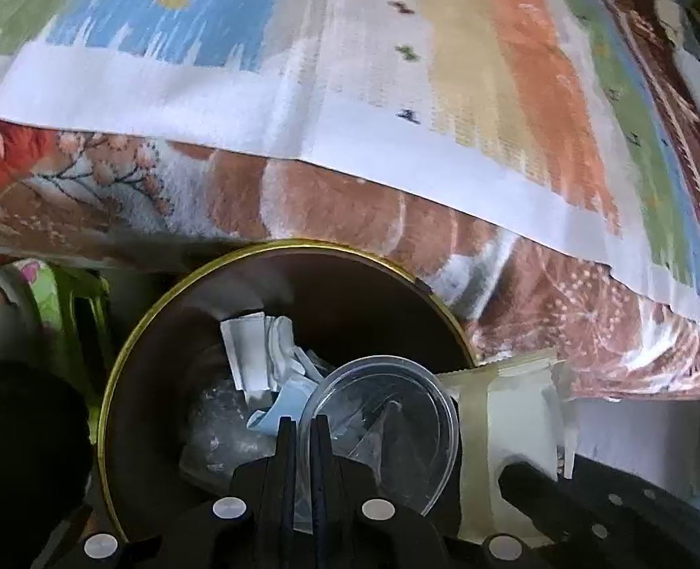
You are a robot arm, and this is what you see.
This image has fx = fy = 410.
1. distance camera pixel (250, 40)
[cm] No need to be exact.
19 cm.
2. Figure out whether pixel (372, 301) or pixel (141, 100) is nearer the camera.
Pixel (141, 100).
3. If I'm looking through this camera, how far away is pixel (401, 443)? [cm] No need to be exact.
15 cm.
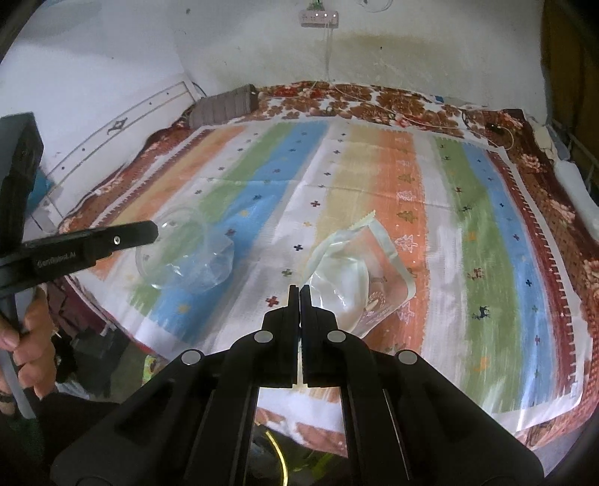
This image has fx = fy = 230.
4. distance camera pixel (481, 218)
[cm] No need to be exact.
38 cm.
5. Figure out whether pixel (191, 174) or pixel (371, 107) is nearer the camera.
Pixel (191, 174).
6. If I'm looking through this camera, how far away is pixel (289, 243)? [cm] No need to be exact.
42 cm.
